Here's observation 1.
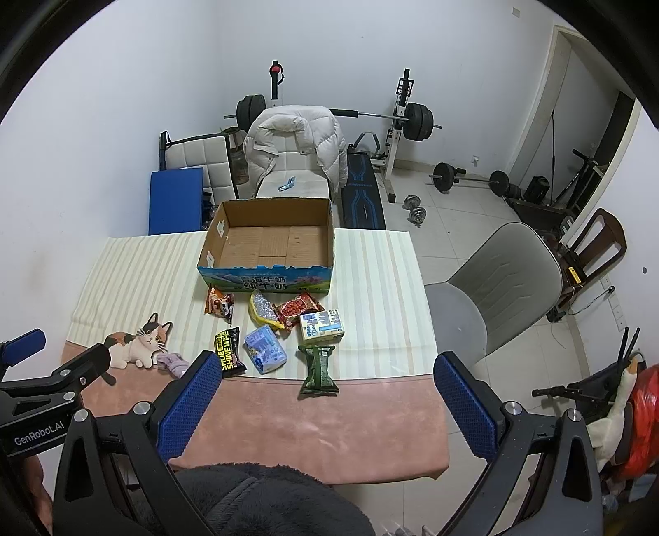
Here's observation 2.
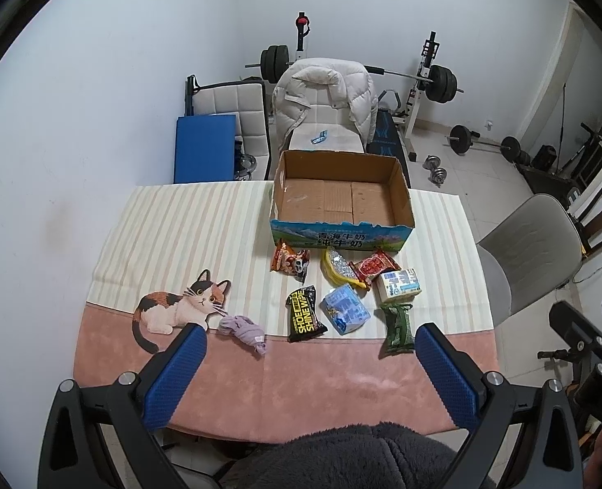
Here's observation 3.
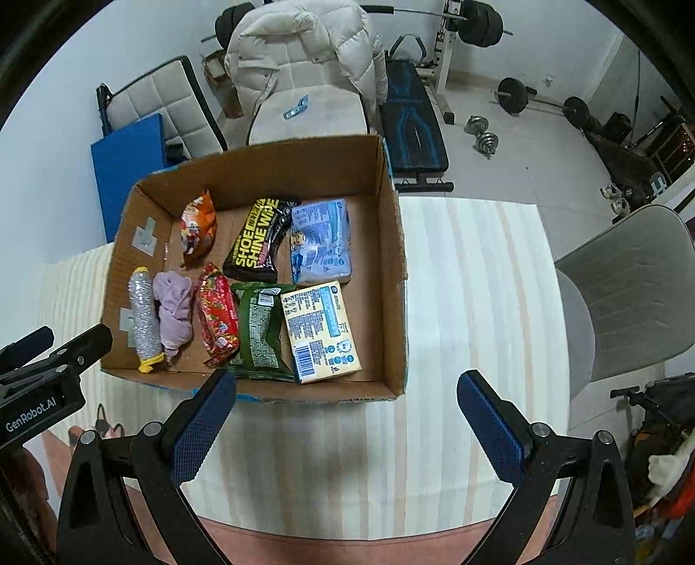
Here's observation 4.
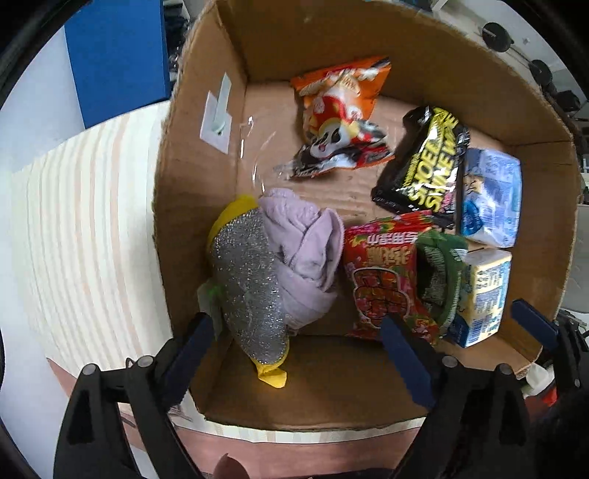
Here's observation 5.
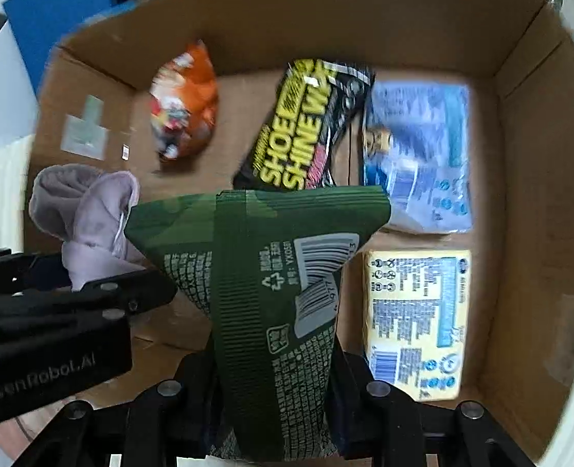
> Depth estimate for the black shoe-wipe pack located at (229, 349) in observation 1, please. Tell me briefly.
Maybe 20.9 inches.
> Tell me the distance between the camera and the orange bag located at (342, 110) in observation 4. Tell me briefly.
Looks like 5.2 inches.
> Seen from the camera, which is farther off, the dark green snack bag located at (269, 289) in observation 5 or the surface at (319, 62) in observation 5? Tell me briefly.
Looks like the surface at (319, 62) in observation 5.
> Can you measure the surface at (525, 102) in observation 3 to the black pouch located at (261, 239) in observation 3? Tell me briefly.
approx 75.5 inches
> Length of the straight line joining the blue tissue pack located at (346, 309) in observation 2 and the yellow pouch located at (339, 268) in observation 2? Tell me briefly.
roughly 3.9 inches
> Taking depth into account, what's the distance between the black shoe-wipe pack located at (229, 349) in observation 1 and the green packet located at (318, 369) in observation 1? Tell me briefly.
Around 8.2 inches.
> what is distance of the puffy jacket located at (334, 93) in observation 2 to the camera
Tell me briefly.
Around 47.8 inches.
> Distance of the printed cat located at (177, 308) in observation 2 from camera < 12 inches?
No.
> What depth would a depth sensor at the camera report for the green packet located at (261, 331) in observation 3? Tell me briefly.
Estimated at 9.8 inches.
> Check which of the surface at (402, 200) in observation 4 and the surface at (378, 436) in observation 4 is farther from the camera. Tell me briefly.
The surface at (378, 436) in observation 4 is the farther one.
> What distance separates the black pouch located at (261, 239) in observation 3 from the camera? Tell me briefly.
11.7 inches or so.
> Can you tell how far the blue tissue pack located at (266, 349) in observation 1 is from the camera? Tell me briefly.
It's roughly 21.0 inches from the lens.
